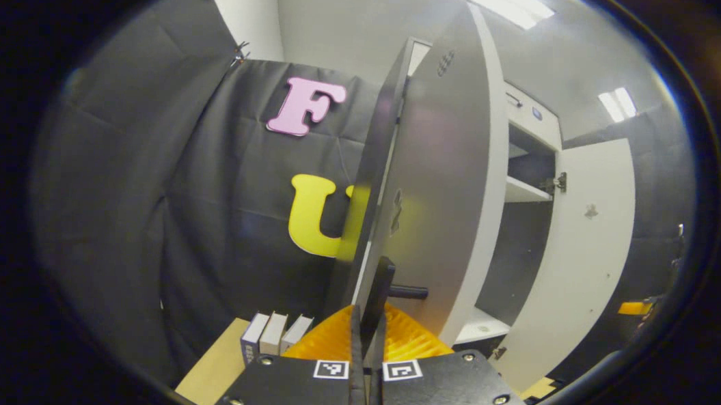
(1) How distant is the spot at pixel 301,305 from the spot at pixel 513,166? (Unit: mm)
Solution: 779 millimetres
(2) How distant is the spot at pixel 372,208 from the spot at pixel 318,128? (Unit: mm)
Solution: 457 millimetres
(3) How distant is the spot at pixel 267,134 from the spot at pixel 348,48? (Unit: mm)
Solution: 1396 millimetres
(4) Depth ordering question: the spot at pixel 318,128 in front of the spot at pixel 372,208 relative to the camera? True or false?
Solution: False
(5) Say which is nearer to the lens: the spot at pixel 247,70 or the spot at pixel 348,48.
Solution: The spot at pixel 247,70
